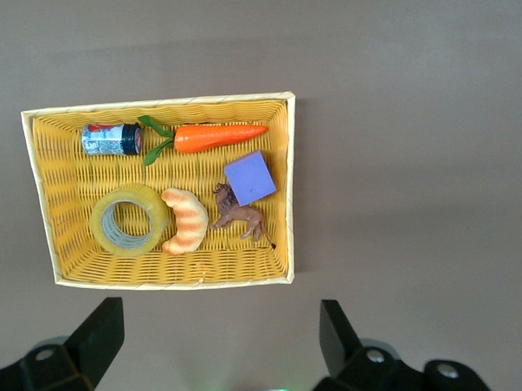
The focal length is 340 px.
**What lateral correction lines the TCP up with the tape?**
Measured left/right from the fingertips, the tape sits 19.6 centimetres left.

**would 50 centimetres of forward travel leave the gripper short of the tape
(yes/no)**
No

